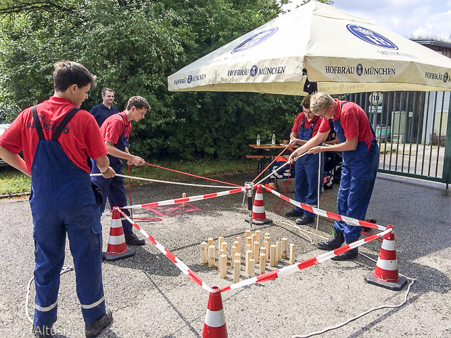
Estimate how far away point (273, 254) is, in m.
4.21
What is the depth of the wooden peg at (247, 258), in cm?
399.4
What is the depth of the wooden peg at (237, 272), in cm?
373.6
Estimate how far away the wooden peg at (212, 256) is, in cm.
417.6
